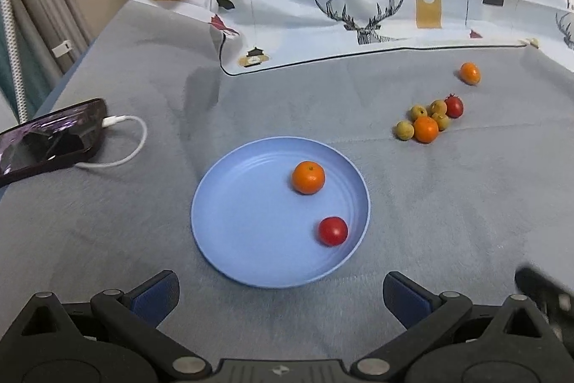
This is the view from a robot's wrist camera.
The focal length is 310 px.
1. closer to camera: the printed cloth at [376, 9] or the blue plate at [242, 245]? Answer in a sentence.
Of the printed cloth at [376, 9] and the blue plate at [242, 245], the camera is closer to the blue plate.
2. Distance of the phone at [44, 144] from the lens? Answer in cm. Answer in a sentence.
The phone at [44, 144] lies at roughly 23.0 cm from the camera.
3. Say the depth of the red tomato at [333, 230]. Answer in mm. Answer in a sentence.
In camera coordinates, the red tomato at [333, 230] has a depth of 315 mm.
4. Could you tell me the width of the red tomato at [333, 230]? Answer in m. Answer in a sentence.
The span of the red tomato at [333, 230] from edge to edge is 0.033 m.
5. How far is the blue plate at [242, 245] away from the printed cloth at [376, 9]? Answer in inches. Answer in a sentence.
The direct distance between the blue plate at [242, 245] and the printed cloth at [376, 9] works out to 21.4 in.
